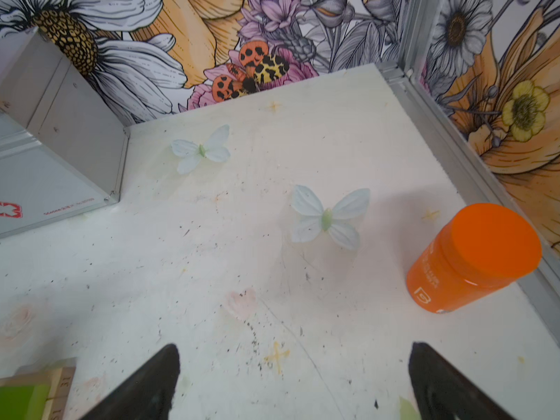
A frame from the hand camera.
Query: Estimate the distance from the camera to point [306, 373]. [millimeters] A rough figure will do.
Result: 215 millimeters.
Query: Quick sanity check: point [530, 137] more than 100 millimeters out from the camera? True or false?
Result: True.
Query: camera to point [544, 54] distance pls
[millimeters] A rough figure will do.
Result: 247 millimeters.
Query: What's the z-distance of point [481, 368] from the camera? [millimeters] A rough figure will do.
Result: 190 millimeters.
Query: is point [331, 405] closer than 100 millimeters to the camera
True or false?
Result: False.
Query: So how far away from us is point [296, 336] in this picture? [millimeters] A rough figure will do.
Result: 233 millimeters.
